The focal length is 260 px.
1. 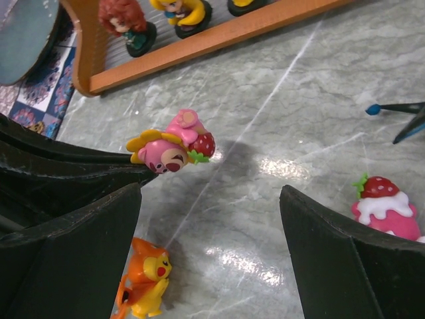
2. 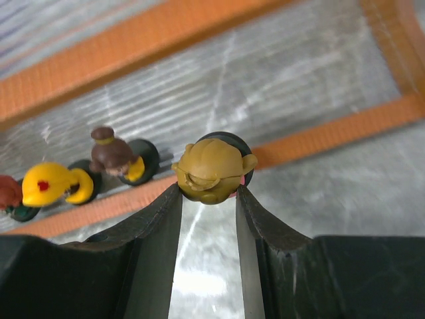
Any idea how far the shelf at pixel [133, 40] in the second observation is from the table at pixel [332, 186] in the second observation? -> 19.4 centimeters.
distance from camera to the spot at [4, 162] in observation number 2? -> 31.7 centimeters.
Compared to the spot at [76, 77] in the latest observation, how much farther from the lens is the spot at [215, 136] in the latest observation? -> 6.9 centimeters.
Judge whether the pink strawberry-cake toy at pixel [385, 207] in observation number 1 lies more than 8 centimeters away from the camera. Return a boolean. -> True
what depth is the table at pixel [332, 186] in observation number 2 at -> 22.5 centimeters.
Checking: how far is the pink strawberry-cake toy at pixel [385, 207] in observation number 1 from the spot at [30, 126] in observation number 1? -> 50.9 centimeters.
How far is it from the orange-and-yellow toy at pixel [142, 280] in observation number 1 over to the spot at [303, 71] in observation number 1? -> 22.8 centimeters.
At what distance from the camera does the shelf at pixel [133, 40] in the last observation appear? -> 10.3 centimeters.
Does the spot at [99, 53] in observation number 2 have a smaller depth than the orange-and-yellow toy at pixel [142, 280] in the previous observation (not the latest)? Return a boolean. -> True
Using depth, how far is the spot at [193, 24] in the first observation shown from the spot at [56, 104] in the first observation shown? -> 27.8 centimeters.
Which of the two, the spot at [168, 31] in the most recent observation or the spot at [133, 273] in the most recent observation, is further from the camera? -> The spot at [168, 31] in the most recent observation.
